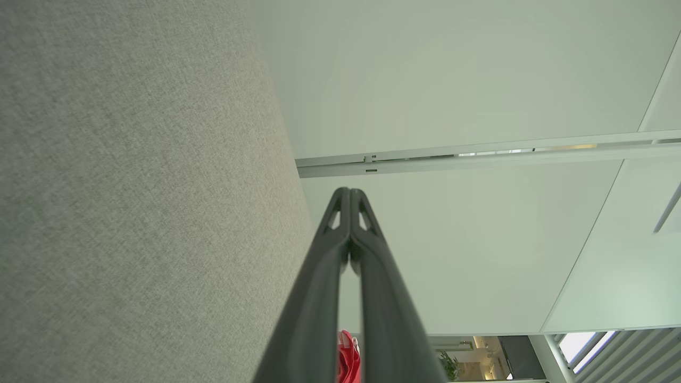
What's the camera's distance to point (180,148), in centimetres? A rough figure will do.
16cm
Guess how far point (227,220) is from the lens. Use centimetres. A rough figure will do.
21cm
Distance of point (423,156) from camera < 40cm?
No
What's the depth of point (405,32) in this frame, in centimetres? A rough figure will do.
56cm
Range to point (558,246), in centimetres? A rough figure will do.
85cm
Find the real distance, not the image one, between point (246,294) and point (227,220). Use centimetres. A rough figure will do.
7cm
